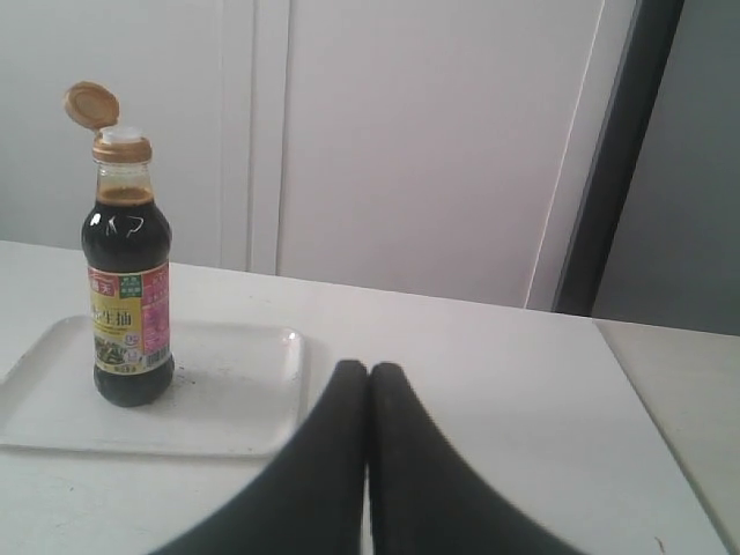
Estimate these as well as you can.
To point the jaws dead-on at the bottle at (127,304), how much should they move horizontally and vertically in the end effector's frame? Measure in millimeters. Left by 188 mm, then down by 126 mm.
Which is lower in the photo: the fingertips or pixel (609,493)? Pixel (609,493).
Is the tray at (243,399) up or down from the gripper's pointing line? Down.
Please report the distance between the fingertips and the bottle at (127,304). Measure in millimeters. 388 mm.
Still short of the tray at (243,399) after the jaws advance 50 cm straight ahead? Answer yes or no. No.
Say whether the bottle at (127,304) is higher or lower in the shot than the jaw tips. Higher.
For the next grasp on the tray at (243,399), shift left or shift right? Left.
